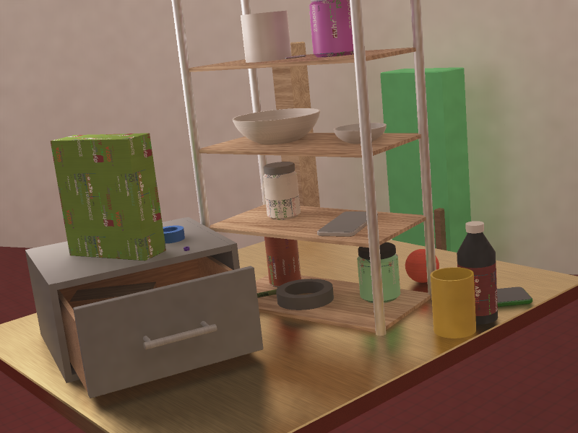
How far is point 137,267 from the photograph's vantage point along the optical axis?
1.305 metres

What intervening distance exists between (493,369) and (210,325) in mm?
1752

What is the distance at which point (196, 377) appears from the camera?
126.1 centimetres

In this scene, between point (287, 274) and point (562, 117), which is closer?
point (287, 274)

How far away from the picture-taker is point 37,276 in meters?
1.372

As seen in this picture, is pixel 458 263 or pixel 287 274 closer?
pixel 458 263

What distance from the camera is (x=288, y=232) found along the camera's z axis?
1448 millimetres

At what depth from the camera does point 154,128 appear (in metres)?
4.366

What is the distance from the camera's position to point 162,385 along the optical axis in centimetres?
124.5

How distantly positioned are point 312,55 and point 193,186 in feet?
9.676

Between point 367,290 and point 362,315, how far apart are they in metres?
0.062

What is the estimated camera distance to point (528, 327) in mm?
3050

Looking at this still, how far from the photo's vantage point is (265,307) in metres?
1.515

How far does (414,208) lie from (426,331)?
6.765 ft

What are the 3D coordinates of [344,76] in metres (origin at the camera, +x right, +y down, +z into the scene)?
(0.266, -0.667, 3.805)

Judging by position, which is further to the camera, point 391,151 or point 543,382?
point 391,151

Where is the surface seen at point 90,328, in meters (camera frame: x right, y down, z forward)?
(-0.291, 0.165, 1.176)
